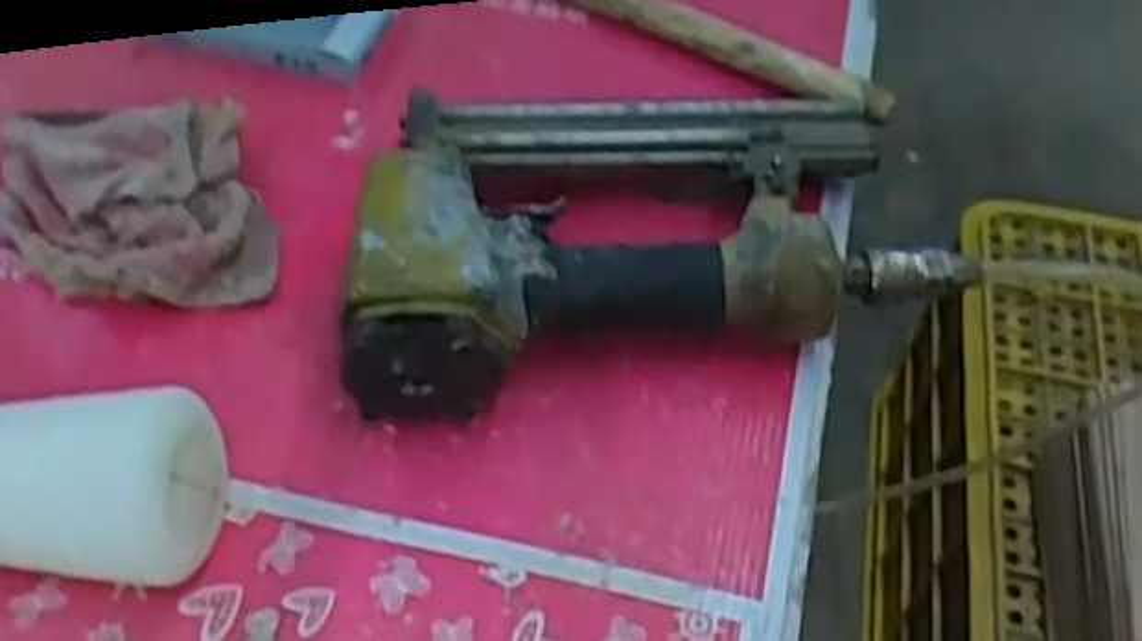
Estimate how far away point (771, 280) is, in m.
0.476
